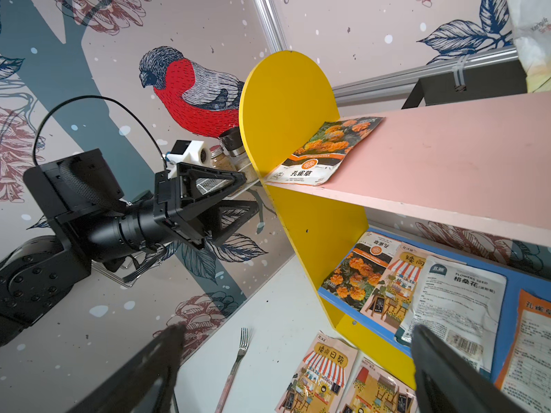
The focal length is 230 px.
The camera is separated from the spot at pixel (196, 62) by 602 mm.
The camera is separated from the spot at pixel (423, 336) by 85 mm.
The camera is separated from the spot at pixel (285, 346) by 575 mm.
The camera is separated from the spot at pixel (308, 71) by 373 mm.
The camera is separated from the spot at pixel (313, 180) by 277 mm.
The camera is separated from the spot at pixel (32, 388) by 570 mm.
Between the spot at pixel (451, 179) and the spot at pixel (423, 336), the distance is 145 mm.
